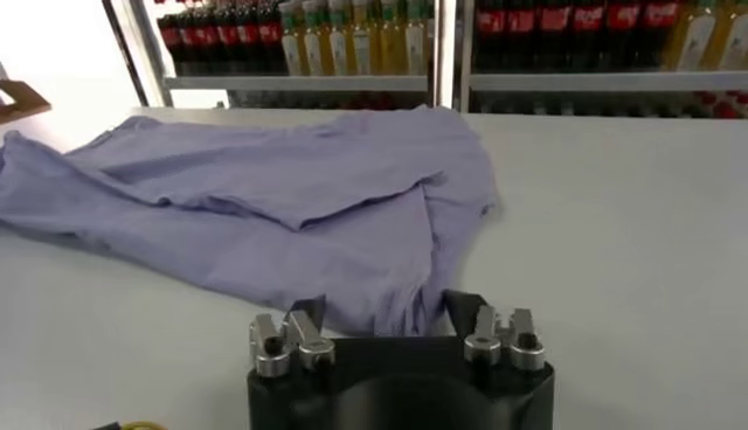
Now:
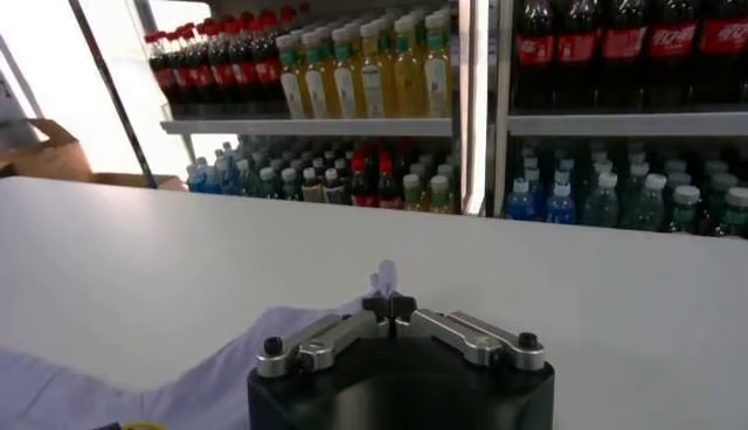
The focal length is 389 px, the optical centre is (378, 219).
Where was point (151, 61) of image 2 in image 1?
[159, 22]
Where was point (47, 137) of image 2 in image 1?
[13, 100]
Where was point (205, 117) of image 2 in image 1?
[209, 74]
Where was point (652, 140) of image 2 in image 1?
[579, 100]
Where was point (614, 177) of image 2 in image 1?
hidden
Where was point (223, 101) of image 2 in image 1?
[227, 59]
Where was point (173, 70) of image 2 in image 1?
[180, 30]
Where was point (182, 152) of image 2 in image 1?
hidden
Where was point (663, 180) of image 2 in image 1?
hidden
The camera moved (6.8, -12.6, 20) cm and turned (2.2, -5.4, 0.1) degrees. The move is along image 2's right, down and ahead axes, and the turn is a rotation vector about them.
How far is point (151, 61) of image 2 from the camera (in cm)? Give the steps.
Match in image 1: (159, 22)
Lens distortion: small
Corrected for the turn = (159, 22) rotated by (-2.2, 5.4, -0.1) degrees = (208, 49)
Disparity in x = 208 - 151 = 57 px
Pixels from centre = 208 - 378 = -170 px
Depth = (focal length × move right - pixels from centre × move ahead) / disparity = (389 × 6.8 - (-170) × 20) / 57 = (2645.2 - (-3400)) / 57 = 6045.2 / 57 = 106.1 cm
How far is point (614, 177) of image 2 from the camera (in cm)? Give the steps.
Match in image 1: hidden, so can't triangulate
Depth by eye ≈ 76.0 cm
